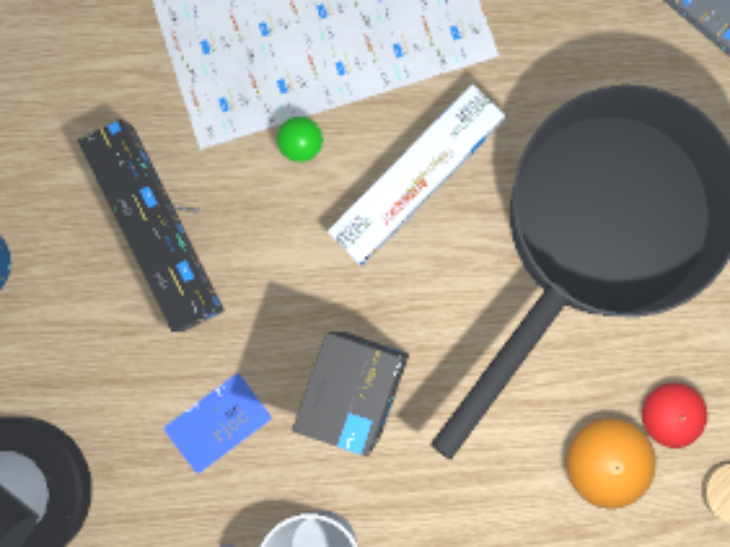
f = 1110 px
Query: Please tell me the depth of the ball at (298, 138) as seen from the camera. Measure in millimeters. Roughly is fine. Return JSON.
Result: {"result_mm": 1025}
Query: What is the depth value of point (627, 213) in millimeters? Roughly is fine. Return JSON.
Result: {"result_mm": 1036}
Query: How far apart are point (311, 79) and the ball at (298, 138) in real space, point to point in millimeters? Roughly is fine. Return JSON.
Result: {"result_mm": 77}
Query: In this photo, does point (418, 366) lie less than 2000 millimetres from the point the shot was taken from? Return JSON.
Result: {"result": true}
